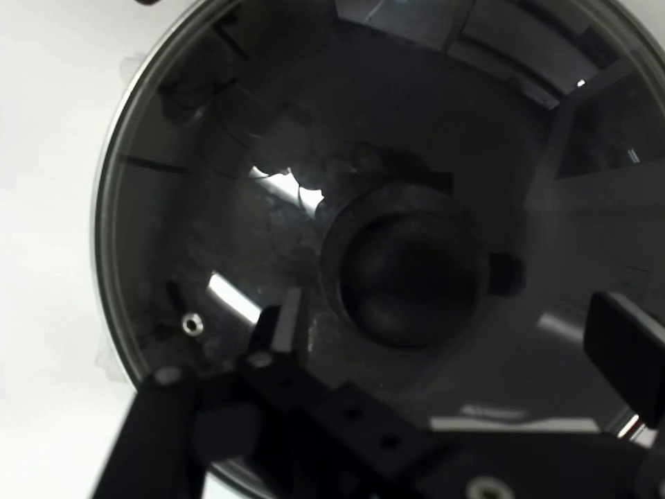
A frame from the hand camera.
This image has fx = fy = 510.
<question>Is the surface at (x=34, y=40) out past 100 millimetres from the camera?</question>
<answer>yep</answer>
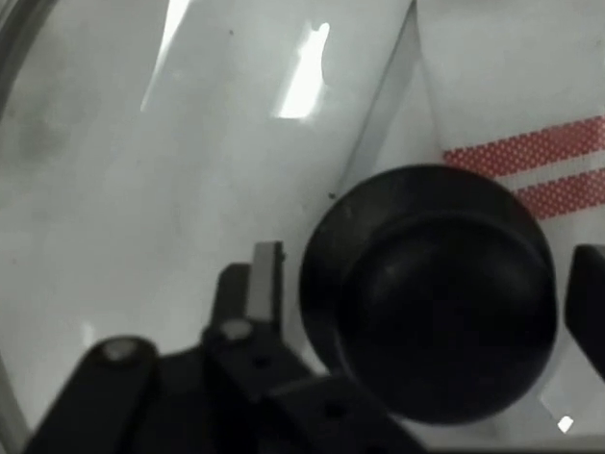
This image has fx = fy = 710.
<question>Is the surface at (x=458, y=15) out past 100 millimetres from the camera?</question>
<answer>yep</answer>
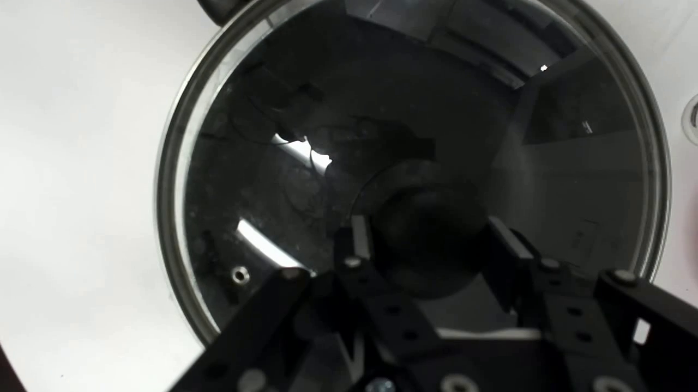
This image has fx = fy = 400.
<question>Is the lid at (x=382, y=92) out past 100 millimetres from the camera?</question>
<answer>yep</answer>
